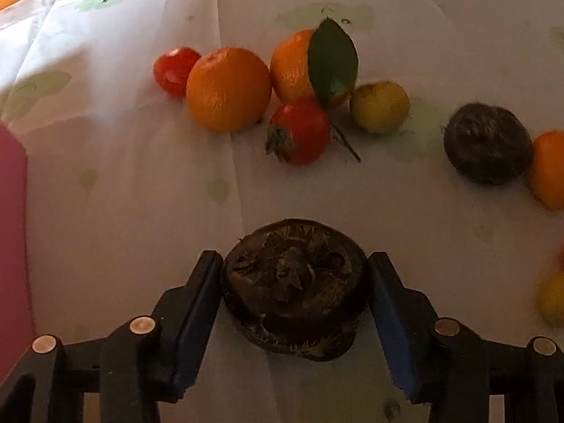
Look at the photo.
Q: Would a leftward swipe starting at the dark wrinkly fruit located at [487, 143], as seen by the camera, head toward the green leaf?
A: Yes.
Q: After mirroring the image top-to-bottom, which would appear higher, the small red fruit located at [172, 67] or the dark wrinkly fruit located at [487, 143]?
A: The dark wrinkly fruit.
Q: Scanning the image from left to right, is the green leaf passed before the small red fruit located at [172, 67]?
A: No.
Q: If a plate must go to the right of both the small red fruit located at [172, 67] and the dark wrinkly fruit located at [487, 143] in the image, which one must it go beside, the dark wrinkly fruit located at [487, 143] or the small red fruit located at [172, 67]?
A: The dark wrinkly fruit.
